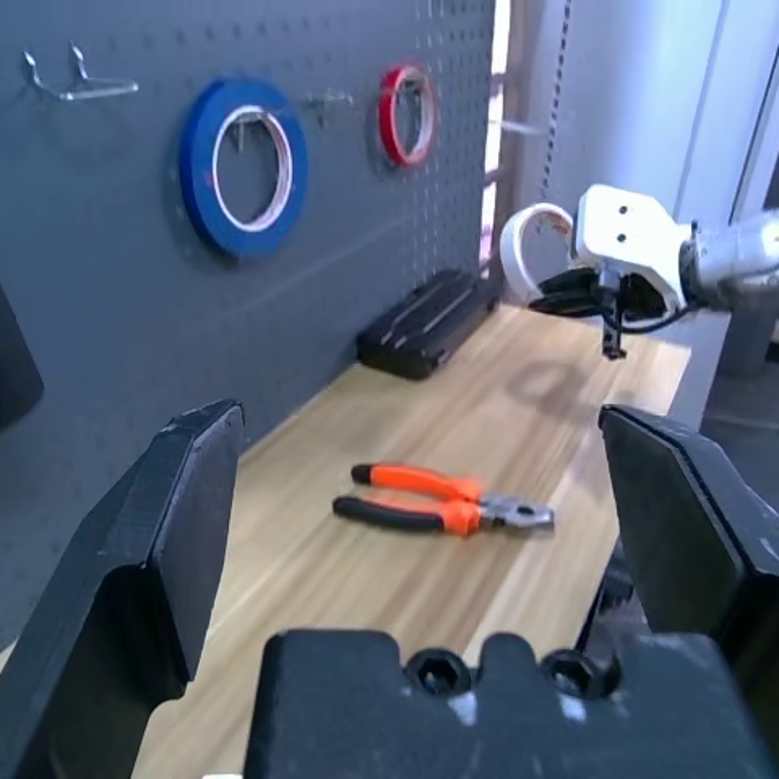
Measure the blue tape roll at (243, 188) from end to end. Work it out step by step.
Actual size ≈ 11.1 cm
Opposite edges: (243, 80), (243, 255)
Apparent size = 255 - 80 = 175 px
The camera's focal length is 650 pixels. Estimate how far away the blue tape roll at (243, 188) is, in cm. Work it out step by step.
Depth = focal length × actual size / apparent size = 650 × 11.1 / 175 = 41.2 cm
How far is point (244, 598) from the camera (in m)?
0.41
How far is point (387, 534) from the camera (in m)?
0.45
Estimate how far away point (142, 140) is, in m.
0.37
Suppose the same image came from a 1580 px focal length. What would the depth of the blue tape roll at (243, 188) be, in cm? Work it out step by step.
Depth = focal length × actual size / apparent size = 1580 × 11.1 / 175 = 100.2 cm
